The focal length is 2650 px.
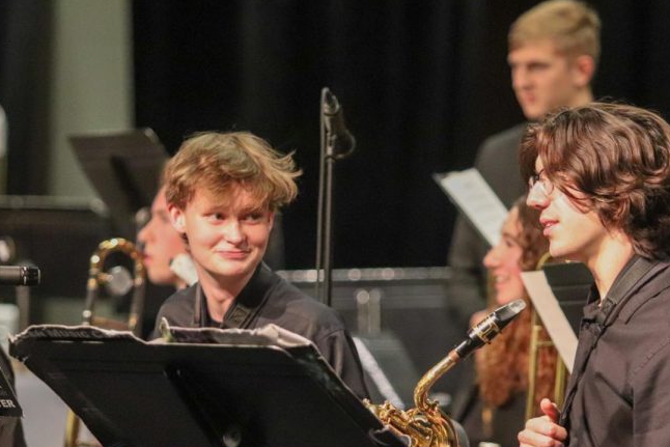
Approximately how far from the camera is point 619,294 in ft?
16.5

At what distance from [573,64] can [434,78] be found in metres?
4.11

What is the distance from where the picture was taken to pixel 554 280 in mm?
6469

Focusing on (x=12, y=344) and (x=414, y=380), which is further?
(x=414, y=380)

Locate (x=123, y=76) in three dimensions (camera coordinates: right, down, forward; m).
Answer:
(-1.33, -0.93, 16.70)

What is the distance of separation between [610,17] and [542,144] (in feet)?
24.8

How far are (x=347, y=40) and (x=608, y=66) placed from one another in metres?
1.74

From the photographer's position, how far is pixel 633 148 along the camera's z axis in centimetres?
497

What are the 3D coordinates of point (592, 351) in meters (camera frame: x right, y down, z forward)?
(0.49, 0.24, 5.06)

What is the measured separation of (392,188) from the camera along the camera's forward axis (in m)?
13.8

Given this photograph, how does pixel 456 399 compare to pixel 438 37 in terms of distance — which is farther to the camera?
pixel 438 37

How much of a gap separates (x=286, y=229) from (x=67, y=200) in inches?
113

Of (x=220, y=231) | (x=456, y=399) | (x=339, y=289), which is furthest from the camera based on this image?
(x=339, y=289)

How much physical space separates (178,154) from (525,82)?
346cm

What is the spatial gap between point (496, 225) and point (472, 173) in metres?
0.19

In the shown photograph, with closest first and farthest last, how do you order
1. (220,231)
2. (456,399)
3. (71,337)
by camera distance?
(71,337) < (220,231) < (456,399)

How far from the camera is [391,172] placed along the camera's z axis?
13.8m

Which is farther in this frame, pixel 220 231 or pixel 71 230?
pixel 71 230

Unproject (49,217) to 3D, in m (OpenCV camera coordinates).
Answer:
(-1.45, -0.03, 13.47)

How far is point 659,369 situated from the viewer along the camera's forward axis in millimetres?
4686

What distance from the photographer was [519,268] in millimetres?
7910

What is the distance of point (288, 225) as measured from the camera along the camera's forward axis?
14130 millimetres

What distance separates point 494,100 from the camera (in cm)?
1381
